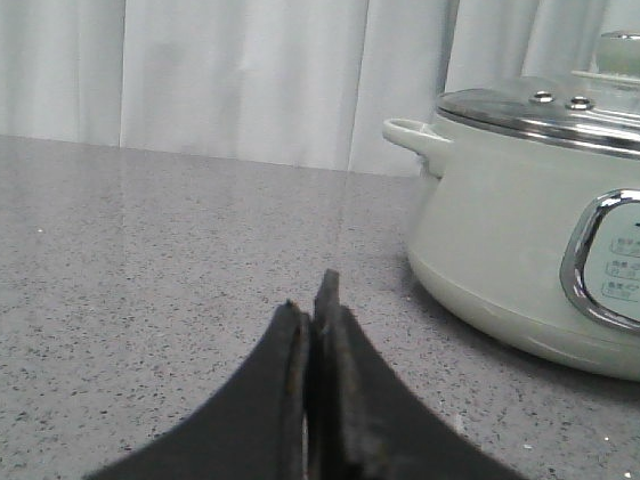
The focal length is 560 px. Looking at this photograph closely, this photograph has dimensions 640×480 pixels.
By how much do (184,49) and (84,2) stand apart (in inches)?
5.11

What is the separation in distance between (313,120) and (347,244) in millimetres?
318

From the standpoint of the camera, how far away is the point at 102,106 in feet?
2.46

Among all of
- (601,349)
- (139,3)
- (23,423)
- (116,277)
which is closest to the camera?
(23,423)

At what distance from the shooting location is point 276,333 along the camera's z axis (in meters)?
0.11

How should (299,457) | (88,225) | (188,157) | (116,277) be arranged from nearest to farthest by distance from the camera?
(299,457), (116,277), (88,225), (188,157)

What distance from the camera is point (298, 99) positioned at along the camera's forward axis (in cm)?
75.7

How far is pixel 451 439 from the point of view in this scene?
71mm

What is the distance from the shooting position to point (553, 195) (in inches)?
11.54

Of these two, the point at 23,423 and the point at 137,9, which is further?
the point at 137,9

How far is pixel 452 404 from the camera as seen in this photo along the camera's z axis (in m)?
0.29

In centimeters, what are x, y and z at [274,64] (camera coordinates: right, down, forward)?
(-6.1, -23.5, 73.9)

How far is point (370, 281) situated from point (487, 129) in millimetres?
155

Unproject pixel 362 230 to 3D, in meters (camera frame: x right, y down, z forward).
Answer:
(0.041, -0.009, 0.540)

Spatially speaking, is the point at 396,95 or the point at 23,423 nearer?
the point at 23,423

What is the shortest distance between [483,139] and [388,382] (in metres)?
0.26

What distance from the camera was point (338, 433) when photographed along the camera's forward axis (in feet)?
0.26

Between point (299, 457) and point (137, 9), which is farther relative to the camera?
point (137, 9)

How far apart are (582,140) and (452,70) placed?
483mm

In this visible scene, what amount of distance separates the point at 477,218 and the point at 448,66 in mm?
467

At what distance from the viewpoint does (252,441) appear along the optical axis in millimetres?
68

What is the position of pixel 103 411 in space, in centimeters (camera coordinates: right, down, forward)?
(-9.8, 7.7, 25.8)

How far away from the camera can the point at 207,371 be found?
0.29 meters
